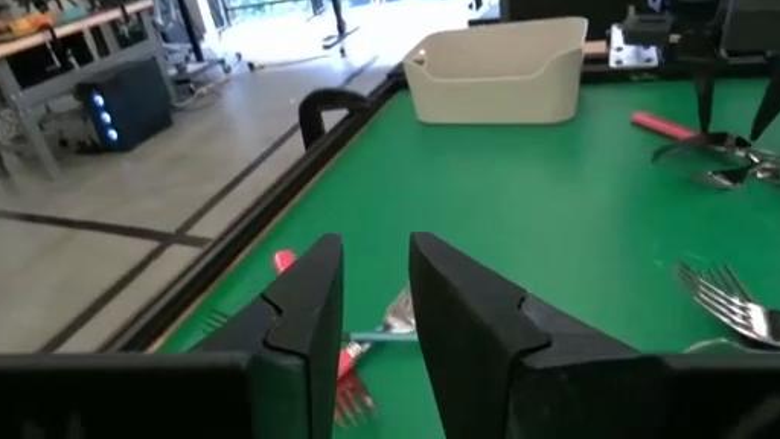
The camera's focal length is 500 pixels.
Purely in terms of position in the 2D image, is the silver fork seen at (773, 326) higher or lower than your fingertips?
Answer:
Lower.
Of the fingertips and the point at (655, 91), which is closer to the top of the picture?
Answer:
The point at (655, 91).
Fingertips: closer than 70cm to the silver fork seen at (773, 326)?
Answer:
Yes.
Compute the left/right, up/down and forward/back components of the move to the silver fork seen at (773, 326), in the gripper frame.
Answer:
Right 21.4cm, down 10.4cm, forward 10.9cm.
